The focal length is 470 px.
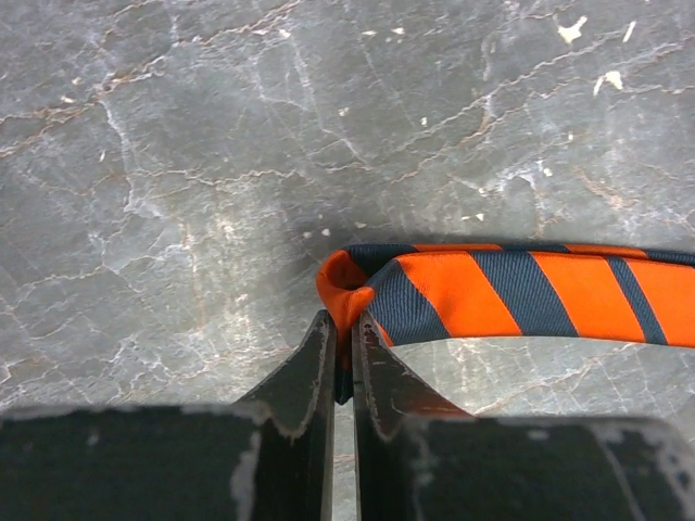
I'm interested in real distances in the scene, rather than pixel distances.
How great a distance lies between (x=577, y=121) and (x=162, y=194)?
159mm

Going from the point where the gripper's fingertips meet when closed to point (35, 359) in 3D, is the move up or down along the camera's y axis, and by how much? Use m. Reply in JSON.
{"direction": "down", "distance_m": 0.020}

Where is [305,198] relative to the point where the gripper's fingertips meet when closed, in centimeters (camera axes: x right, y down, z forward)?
(-1.5, -4.2, 2.8)

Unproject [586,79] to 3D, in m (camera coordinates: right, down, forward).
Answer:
(0.091, -0.068, 0.175)

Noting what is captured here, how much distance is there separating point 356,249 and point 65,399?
0.428 feet

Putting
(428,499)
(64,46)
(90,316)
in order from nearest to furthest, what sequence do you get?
(428,499) < (64,46) < (90,316)

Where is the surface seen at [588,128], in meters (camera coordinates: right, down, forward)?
(0.093, -0.051, 0.179)

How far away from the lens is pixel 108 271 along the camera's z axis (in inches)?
6.97

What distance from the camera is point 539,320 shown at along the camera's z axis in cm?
18.7

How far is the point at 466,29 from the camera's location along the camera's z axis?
0.553 feet

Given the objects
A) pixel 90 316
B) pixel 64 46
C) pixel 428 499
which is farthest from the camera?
pixel 90 316

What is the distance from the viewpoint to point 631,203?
18.7 centimetres

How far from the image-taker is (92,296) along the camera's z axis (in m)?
0.179

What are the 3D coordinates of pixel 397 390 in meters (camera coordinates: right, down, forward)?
(0.009, 0.023, 0.084)

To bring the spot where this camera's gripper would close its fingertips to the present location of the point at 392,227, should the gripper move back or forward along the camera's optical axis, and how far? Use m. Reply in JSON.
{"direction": "forward", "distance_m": 0.033}

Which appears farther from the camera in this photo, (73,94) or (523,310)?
(523,310)

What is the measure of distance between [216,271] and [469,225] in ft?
0.327

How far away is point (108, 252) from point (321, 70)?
4.09 inches

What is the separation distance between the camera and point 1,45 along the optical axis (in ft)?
0.520

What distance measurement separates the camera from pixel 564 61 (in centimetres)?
17.3

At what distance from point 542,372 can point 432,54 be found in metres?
0.137

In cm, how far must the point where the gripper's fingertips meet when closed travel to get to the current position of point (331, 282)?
2.4

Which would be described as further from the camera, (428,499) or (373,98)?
(373,98)

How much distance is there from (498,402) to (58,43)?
21.7cm

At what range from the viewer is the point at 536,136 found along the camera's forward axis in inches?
7.03

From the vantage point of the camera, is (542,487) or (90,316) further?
(90,316)

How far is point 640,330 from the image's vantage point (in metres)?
0.193
